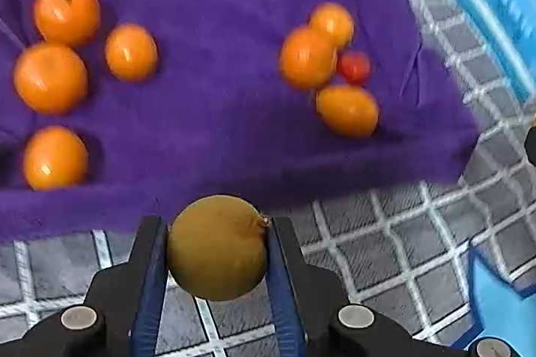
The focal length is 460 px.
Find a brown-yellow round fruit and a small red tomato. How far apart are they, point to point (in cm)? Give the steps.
Brown-yellow round fruit: pixel (218, 248), depth ≈ 11.2 cm
Small red tomato: pixel (354, 64), depth ≈ 31.5 cm
Gap in the image plane ≈ 11.9 cm
Depth gap = 31.5 - 11.2 = 20.3 cm
Distance = √(gap in the image plane² + depth gap²) = √(11.9² + 20.3²) = 23.5 cm
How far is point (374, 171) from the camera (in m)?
0.26
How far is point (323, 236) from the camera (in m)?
0.26
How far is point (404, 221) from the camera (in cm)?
27.4
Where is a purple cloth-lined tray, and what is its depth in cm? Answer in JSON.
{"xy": [192, 132], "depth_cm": 27.3}
